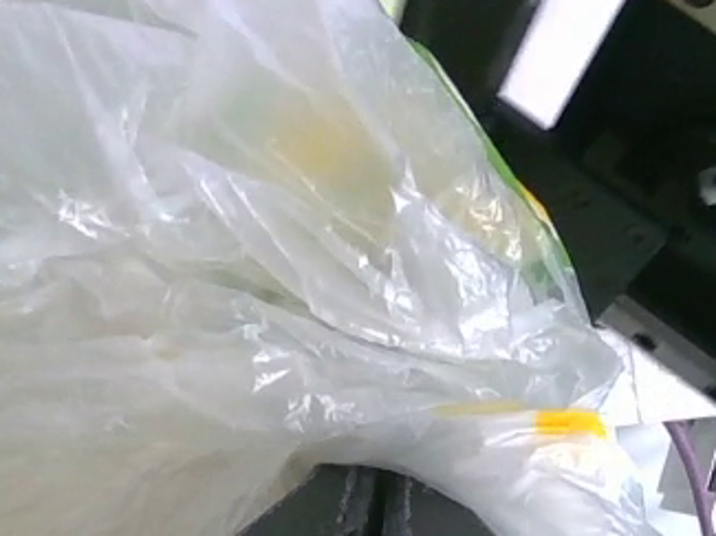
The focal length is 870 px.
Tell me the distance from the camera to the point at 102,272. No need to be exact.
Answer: 138 millimeters
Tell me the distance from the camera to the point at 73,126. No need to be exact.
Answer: 146 millimeters
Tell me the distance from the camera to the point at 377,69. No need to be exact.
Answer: 143 millimeters
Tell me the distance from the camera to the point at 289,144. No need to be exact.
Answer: 142 millimeters
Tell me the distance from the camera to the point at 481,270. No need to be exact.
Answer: 133 millimeters
